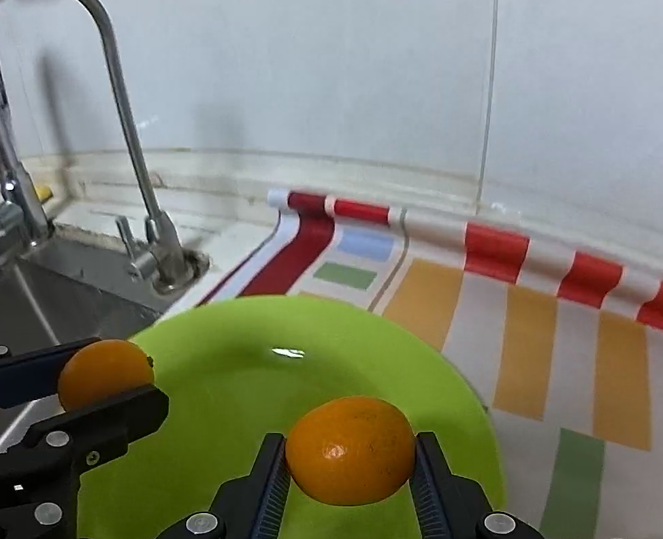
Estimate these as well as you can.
the striped mat at (615, 380) to the green plate at (234, 339) straight line: 22.4 cm.
the striped mat at (615, 380) range from camera: 19.9 cm.
line length point (130, 92) to point (378, 213): 28.7 cm.
point (130, 92) range from camera: 36.5 cm.
distant one of point (378, 213), point (225, 231): Point (225, 231).
